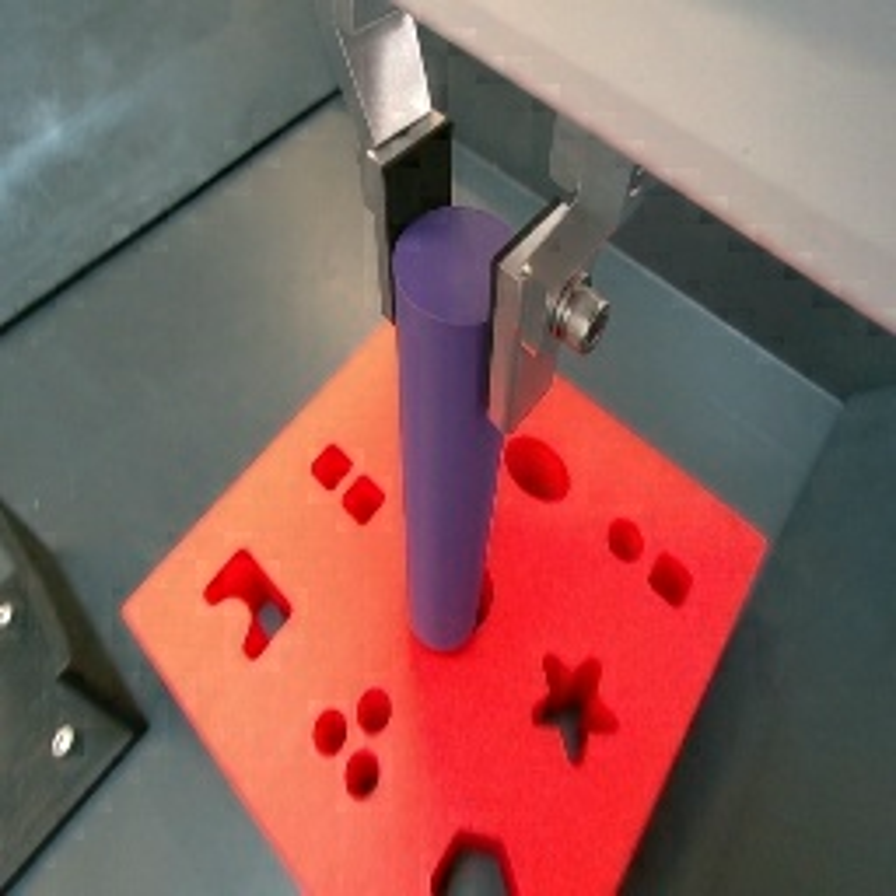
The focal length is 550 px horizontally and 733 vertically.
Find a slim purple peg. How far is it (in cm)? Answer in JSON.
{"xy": [442, 264], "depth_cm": 13.2}
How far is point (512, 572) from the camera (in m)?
0.269
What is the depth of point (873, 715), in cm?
22.4
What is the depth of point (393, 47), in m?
0.126
